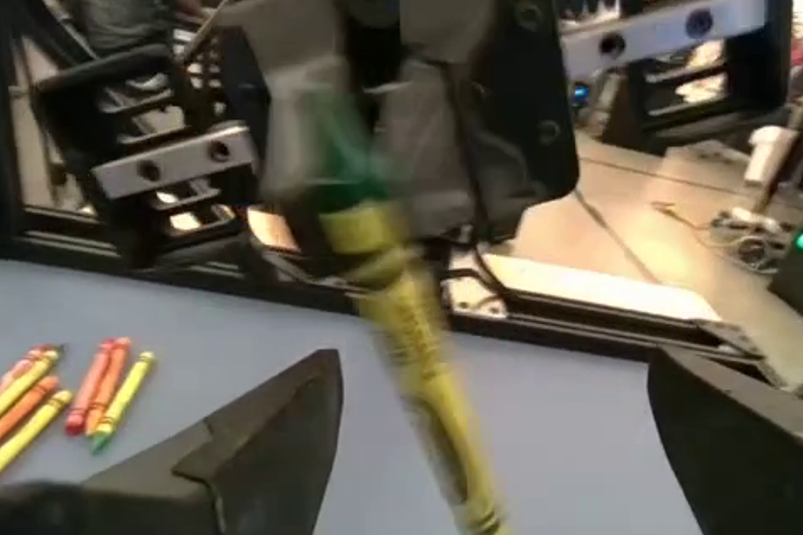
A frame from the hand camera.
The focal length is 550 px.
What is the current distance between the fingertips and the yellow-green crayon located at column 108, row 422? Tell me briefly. 30.9 centimeters.
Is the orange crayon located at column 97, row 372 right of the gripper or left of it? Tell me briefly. left
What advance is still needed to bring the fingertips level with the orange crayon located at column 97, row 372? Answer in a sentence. The orange crayon located at column 97, row 372 is 22.1 centimeters ahead.
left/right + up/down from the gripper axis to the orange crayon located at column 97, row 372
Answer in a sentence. You'd move 23.7 centimeters left and 12.6 centimeters down.
